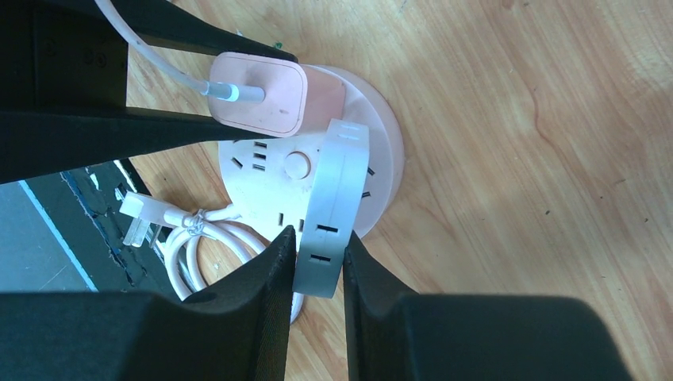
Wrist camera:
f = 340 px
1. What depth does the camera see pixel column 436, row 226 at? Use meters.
Estimated at 0.190 m.
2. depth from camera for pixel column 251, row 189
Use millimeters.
Its depth is about 192 mm.
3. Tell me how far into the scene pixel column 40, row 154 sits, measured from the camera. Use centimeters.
About 9.7 cm from the camera.
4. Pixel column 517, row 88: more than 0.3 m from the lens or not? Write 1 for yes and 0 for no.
0
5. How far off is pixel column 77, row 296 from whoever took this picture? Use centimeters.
I'd say 3.3 cm.
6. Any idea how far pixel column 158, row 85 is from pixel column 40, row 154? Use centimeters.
That's roughly 15.2 cm.
